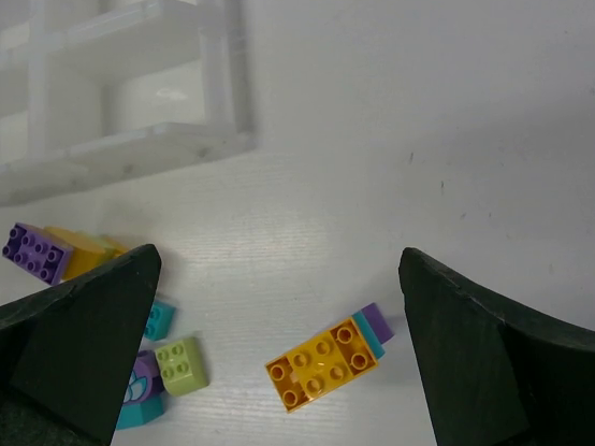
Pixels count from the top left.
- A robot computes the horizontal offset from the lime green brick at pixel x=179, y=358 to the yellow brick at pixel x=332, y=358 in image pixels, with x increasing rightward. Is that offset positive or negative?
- positive
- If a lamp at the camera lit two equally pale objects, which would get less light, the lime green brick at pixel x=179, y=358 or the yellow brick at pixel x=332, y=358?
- the lime green brick
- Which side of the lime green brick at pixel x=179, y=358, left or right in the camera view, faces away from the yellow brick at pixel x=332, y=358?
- left
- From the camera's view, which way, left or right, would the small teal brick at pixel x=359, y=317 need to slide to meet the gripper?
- left
